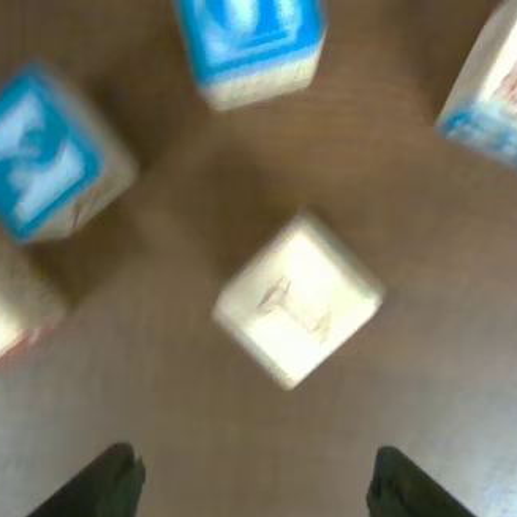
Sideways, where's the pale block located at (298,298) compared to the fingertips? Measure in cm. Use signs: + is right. +1.1
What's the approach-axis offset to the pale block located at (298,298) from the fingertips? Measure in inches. 1.7
